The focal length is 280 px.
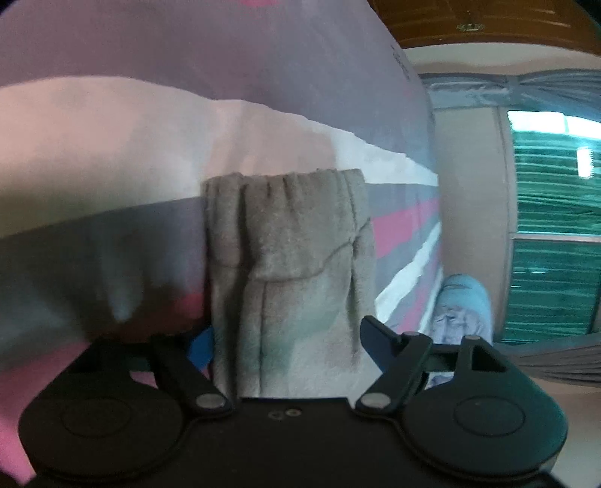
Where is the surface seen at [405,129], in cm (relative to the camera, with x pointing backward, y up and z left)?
(-41.5, 21.6, -19.0)

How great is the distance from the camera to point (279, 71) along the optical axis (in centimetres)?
13.9

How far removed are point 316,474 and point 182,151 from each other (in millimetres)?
114

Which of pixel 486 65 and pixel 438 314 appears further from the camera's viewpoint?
pixel 486 65

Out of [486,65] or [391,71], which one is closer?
[391,71]

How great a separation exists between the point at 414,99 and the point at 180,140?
0.617 meters

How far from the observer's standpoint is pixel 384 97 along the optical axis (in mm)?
315

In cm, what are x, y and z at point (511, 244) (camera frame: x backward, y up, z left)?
(-131.8, 7.1, -132.3)

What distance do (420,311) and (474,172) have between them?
1239 millimetres

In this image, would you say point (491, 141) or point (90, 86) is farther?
point (491, 141)

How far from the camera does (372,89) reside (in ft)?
0.906

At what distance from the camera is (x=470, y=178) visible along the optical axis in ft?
4.395

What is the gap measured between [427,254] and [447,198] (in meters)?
1.071

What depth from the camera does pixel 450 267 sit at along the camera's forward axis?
5.006 ft

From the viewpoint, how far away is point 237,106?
0.388ft

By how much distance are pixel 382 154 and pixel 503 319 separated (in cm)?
182.4

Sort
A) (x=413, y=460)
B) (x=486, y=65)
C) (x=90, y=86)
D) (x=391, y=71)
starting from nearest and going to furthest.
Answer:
(x=413, y=460), (x=90, y=86), (x=391, y=71), (x=486, y=65)

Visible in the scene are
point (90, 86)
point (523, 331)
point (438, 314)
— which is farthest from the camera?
point (523, 331)

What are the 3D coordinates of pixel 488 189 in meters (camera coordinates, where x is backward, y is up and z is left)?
(-1.302, 0.391, -1.135)

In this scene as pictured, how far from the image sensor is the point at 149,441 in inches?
1.67

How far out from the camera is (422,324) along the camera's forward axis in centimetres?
60.2

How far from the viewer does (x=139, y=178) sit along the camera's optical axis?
0.089 m

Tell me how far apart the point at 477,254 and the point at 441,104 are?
908 millimetres
